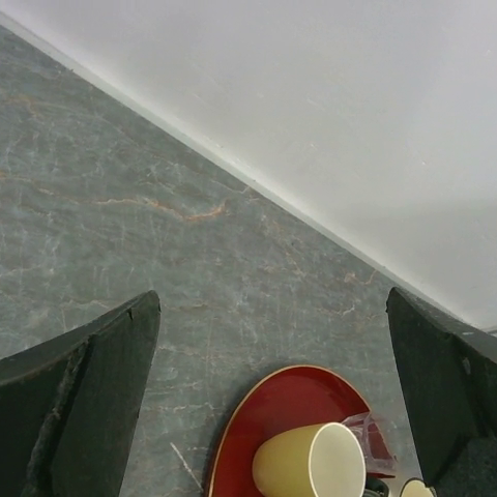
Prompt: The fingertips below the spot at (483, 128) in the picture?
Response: Yes.

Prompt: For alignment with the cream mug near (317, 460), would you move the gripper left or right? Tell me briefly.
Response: In this image, the cream mug near (317, 460) sits on the gripper's right.

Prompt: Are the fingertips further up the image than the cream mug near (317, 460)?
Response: Yes.

